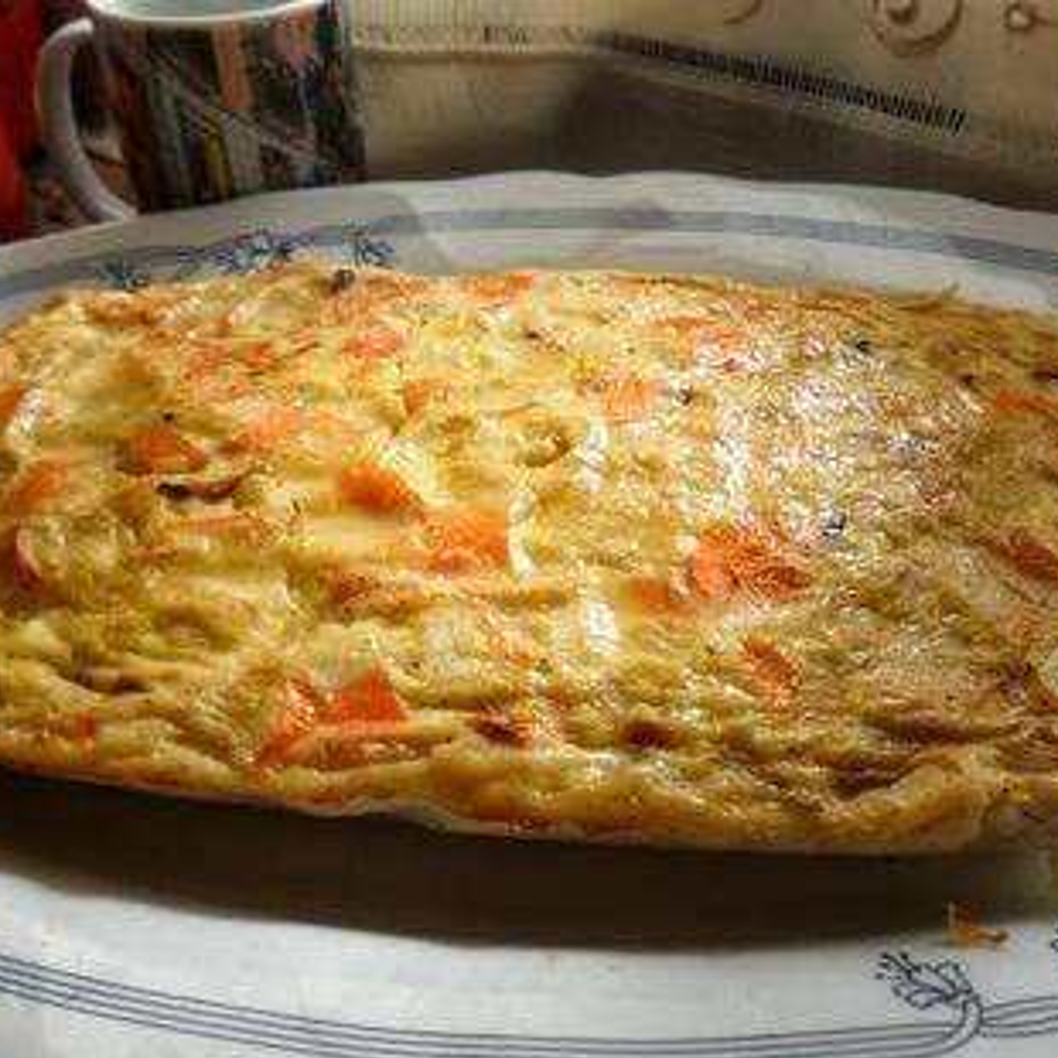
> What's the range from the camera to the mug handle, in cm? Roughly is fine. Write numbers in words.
sixty centimetres
